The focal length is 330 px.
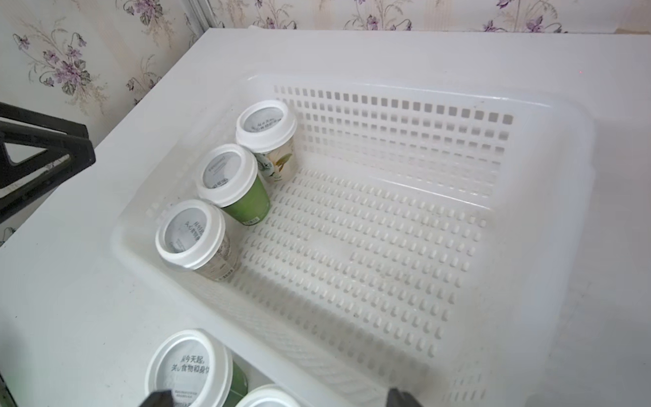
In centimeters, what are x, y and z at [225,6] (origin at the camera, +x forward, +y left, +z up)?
(74.6, 23.1, 41.8)

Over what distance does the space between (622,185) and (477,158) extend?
0.438ft

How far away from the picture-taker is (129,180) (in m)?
0.520

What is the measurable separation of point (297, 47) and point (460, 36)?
268mm

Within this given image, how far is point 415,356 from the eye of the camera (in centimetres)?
29.1

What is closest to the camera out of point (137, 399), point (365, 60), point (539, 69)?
point (137, 399)

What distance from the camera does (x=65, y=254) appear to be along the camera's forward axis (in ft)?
1.483

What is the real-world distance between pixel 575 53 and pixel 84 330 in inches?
27.19

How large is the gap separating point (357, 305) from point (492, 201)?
162 mm

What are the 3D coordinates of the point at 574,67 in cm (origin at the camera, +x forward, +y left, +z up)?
(45.5, -29.0, 15.0)

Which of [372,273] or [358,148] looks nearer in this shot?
[372,273]

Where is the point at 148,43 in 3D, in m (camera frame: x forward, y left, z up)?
(0.695, 0.395, 0.333)

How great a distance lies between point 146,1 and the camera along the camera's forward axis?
67.1 centimetres

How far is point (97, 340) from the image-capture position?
358 mm

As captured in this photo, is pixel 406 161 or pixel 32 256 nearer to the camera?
pixel 406 161

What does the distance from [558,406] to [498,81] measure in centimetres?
35.1

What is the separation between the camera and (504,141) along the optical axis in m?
0.318

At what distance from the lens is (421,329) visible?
11.93 inches

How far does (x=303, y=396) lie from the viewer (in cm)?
19.1

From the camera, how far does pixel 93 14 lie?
1.933 ft

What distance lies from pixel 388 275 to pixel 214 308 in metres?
0.175

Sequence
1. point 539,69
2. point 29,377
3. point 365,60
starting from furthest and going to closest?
1. point 365,60
2. point 539,69
3. point 29,377

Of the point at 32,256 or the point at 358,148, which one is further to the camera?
the point at 32,256
